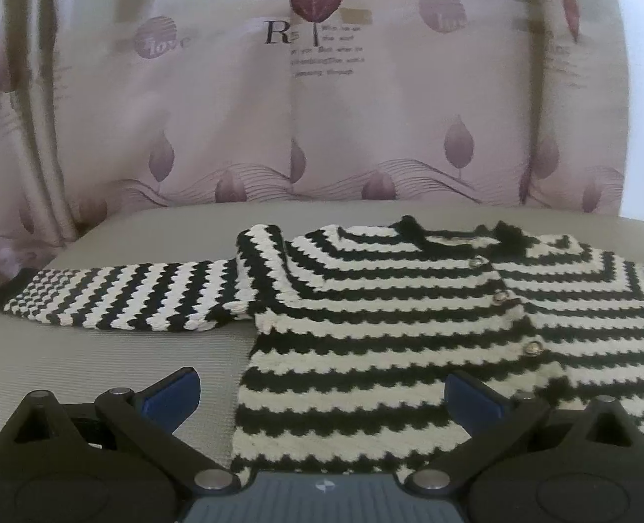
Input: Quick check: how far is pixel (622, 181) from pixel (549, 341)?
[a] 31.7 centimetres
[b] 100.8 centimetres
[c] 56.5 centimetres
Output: c
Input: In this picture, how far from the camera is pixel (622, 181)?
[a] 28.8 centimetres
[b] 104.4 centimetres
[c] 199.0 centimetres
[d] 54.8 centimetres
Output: d
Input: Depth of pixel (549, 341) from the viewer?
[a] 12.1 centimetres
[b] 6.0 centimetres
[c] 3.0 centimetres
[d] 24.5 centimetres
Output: d
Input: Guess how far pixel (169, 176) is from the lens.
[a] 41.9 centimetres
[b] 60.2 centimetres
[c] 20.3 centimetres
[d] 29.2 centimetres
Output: b
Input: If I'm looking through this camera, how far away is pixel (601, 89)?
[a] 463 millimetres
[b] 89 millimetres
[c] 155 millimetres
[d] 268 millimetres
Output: a
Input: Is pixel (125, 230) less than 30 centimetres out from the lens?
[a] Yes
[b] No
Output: b
